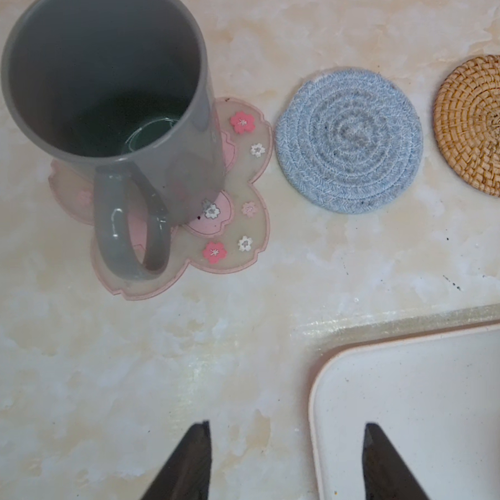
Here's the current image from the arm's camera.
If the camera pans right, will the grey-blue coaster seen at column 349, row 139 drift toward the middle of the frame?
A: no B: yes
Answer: B
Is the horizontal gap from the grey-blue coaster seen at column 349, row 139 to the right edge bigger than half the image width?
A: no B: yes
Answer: A
